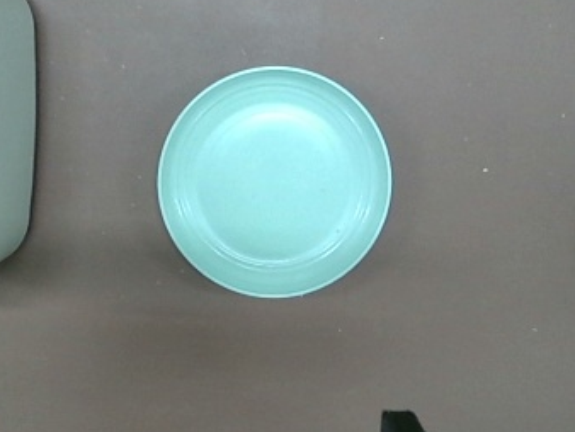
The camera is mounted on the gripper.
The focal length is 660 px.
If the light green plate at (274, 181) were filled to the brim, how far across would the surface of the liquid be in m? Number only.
0.185
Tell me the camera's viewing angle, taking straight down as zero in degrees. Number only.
10
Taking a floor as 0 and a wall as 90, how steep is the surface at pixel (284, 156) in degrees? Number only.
1
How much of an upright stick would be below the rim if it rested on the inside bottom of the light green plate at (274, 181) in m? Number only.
0.015
